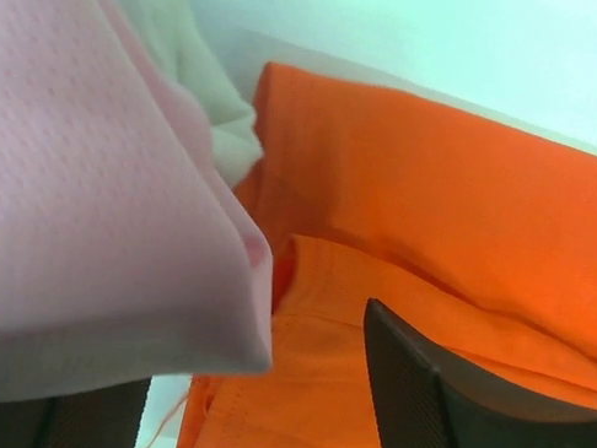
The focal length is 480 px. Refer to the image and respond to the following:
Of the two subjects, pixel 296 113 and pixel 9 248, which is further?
pixel 296 113

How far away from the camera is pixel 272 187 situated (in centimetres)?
19.7

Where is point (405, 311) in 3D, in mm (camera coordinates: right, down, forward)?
(48, 39, 217)

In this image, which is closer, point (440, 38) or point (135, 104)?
point (135, 104)

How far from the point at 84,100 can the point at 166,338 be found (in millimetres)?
39

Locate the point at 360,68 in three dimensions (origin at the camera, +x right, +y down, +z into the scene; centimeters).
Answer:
(2.4, -6.0, 18.9)

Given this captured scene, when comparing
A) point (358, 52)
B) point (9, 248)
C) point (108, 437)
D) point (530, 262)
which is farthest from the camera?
point (530, 262)

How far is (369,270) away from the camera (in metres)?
0.209

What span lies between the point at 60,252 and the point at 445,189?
0.577ft

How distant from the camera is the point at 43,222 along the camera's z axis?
0.199 feet

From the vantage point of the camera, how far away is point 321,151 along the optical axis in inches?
7.70

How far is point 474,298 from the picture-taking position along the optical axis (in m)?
0.228

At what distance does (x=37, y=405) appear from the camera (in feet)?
0.233

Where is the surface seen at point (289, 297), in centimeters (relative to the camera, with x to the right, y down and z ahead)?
(-0.4, 3.1, 19.9)

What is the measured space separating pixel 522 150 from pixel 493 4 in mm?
60

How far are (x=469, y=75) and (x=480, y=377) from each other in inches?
5.68

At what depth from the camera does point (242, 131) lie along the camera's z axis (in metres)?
0.156

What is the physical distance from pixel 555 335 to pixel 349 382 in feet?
0.347

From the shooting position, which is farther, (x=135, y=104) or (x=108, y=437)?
(x=108, y=437)

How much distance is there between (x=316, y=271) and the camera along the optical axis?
198 millimetres

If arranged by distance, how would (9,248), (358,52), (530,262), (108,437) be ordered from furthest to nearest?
(530,262) > (358,52) > (108,437) > (9,248)

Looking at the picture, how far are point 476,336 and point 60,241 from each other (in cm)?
21.0

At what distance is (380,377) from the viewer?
121 mm
